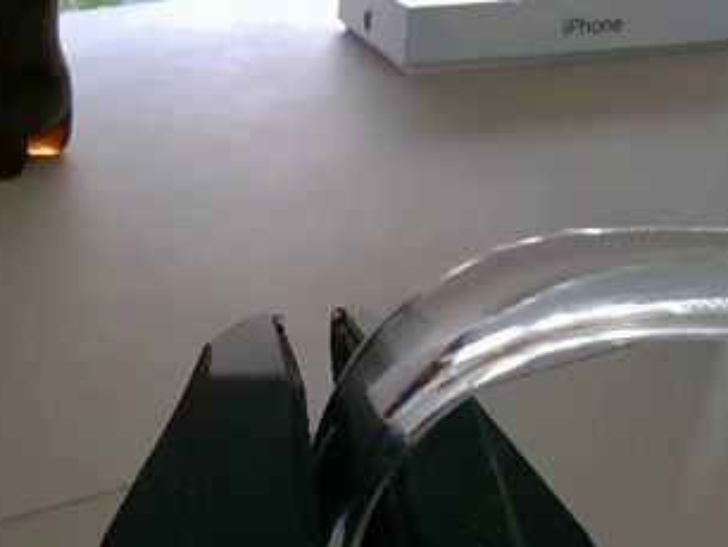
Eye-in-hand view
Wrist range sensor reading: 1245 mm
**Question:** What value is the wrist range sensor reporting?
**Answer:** 1245 mm

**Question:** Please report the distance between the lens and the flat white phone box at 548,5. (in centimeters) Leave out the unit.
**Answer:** 48.6

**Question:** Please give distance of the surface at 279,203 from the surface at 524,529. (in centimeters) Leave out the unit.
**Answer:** 27.8

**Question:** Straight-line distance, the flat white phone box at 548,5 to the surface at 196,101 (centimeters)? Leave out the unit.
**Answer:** 18.3

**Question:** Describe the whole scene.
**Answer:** Two dark gripper fingers reach in from the bottom over a plain, pale surface, and a shiny curved object extends from them toward the right side. Farther back there is a white box with printing on it and a dark brown, glossy object with an orange glow near its base. Bright light comes in from the top of the view.

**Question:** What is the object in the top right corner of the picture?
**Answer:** It is a white iPhone box.

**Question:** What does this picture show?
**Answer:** A dark two-fingered gripper is near a shiny, curved, see-through or metallic object above a pale surface, with a white box and a dark brown object farther back.

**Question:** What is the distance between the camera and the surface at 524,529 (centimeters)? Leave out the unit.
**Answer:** 6.9

